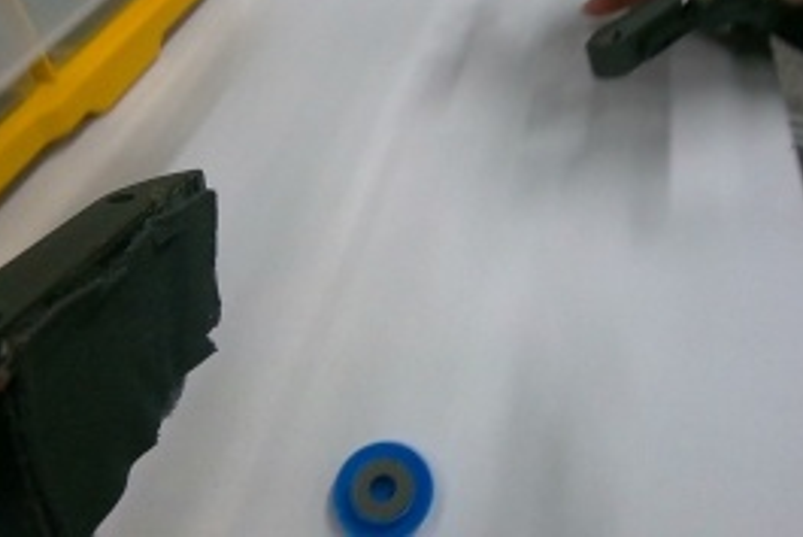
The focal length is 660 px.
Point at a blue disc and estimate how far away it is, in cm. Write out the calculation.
Position in the image: (383, 489)
Edges: (334, 489), (431, 489)
Apparent size = 431 - 334 = 97 px
Physical size: about 2.8 cm
Depth = focal length * physical size / apparent size = 660 * 2.8 / 97 = 19.1 cm
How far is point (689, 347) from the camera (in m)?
0.236
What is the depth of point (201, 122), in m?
0.313
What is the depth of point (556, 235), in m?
0.272
